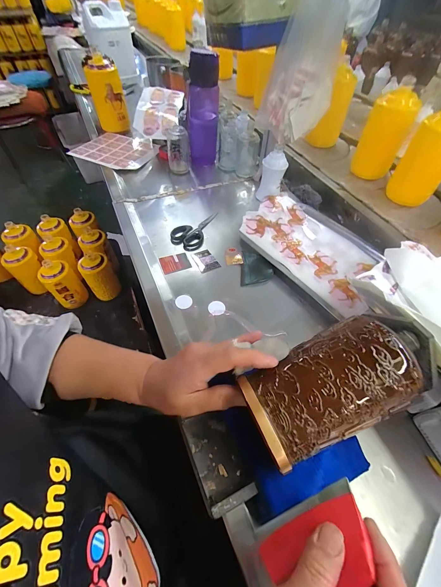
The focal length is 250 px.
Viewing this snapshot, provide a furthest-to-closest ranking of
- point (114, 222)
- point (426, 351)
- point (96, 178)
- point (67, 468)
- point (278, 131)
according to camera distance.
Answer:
point (114, 222), point (96, 178), point (278, 131), point (426, 351), point (67, 468)

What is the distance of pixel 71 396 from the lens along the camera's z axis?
0.300 metres

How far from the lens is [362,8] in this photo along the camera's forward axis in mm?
1288

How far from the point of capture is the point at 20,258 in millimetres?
766

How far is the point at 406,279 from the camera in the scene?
1.240 feet

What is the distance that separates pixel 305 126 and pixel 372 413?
0.535m

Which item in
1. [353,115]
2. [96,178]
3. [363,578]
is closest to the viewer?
[363,578]

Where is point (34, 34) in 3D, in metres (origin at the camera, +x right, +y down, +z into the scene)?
(-1.244, -1.735, 1.694)

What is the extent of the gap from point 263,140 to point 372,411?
2.045ft

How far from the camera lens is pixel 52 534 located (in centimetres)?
17.5

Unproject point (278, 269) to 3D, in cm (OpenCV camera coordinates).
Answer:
(10.6, -4.4, 46.7)

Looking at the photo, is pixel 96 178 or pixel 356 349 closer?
pixel 356 349

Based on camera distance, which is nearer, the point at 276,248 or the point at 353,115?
the point at 276,248

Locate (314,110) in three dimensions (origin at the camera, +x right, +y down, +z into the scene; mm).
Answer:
(186, -361, 497)

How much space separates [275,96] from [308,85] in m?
0.061

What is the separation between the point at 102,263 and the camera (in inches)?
29.85

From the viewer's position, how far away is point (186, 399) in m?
0.244

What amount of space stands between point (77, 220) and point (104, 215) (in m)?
1.099

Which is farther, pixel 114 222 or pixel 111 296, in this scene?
pixel 114 222

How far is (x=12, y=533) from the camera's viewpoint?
155mm

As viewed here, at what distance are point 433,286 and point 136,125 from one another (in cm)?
70.8

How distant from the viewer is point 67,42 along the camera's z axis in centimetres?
134.0

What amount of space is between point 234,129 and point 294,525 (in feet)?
2.497
